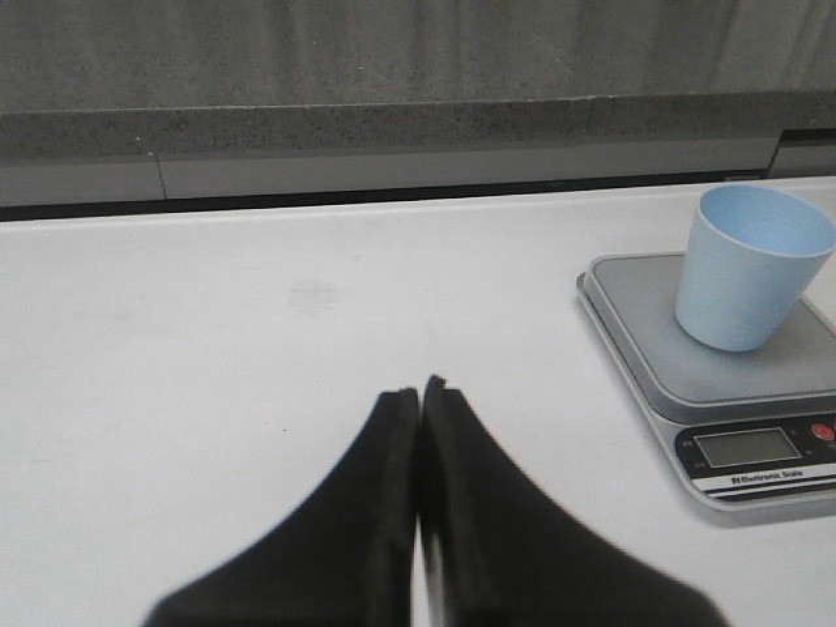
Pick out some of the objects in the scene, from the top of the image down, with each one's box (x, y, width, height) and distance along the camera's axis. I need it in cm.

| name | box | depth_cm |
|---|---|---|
| light blue cup | [675, 184, 161, 167] | 34.2 |
| gray electronic scale | [579, 253, 257, 258] | 37.0 |

